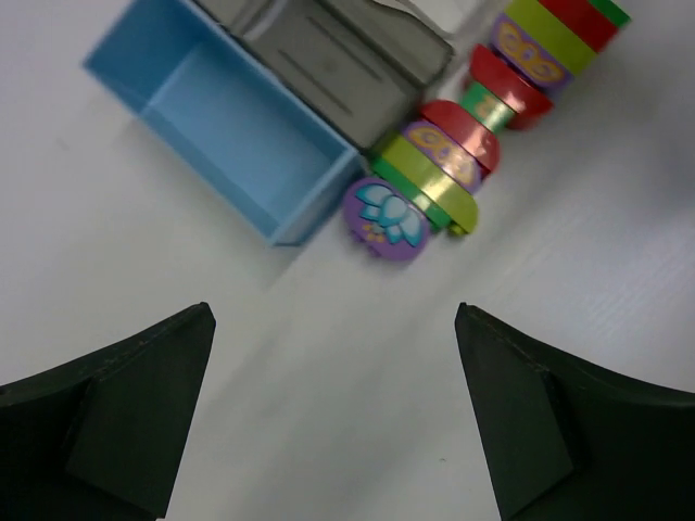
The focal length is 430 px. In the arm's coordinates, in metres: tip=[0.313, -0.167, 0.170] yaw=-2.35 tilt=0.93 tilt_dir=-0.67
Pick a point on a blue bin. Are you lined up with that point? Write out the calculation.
Blue bin: at (220, 109)
Going straight down, the gripper lands at: (373, 296)
Error right in the picture ≈ -0.112 m
Error up in the picture ≈ 0.142 m
Picture right, in the arm's axes = (cos(yaw), sin(yaw)) = (cos(-2.35), sin(-2.35)) = (-0.703, -0.711)
Picture up, in the arm's axes = (-sin(yaw), cos(yaw)) = (0.711, -0.703)
Move = error right × picture right + error up × picture up = -0.112 × (-0.703, -0.711) + 0.142 × (0.711, -0.703) = (0.180, -0.020) m
Goal = tip + move = (0.313, -0.167) + (0.180, -0.020) = (0.493, -0.187) m
Distance to move = √(0.180² + (-0.020)²) = 0.181 m
Lined up (within 0.02 m)? 0.181 ≥ 0.02, so no
